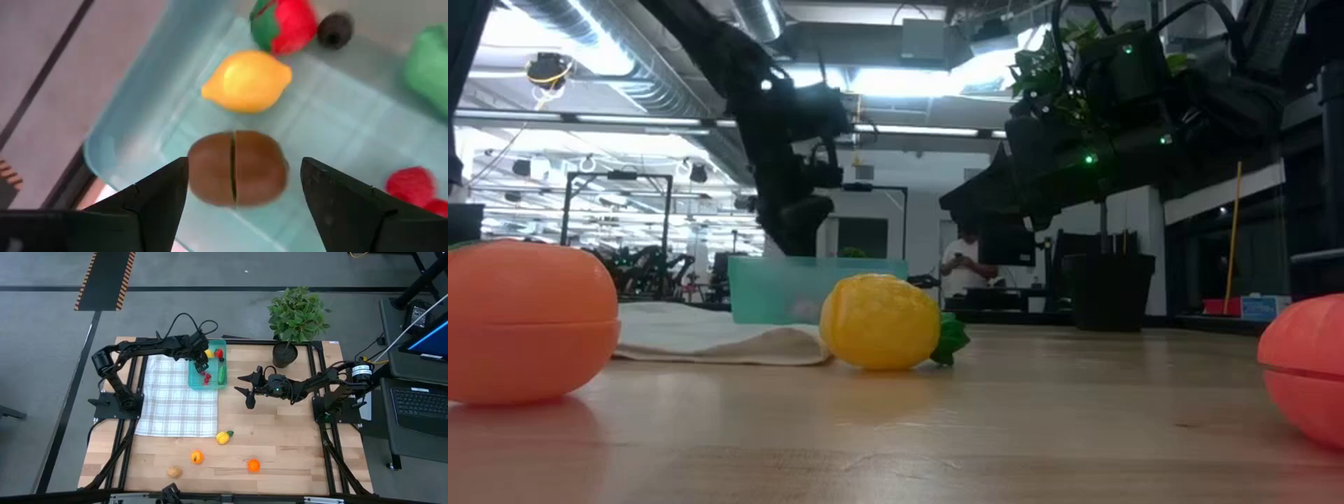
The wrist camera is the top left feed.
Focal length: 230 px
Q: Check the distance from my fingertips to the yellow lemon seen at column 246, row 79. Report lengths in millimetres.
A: My estimate: 53mm.
